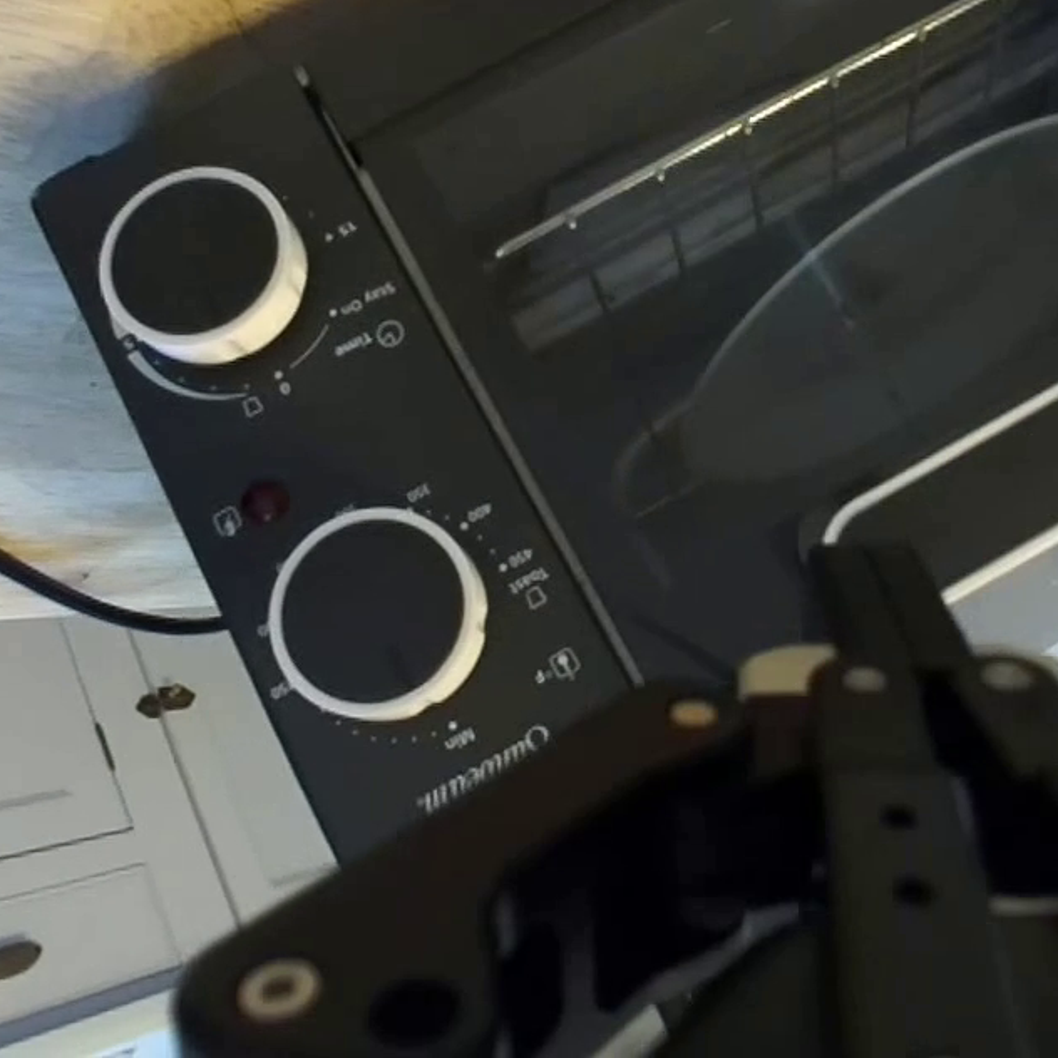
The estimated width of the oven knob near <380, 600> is 4.5cm.
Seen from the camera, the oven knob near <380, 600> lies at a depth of 25.0cm.
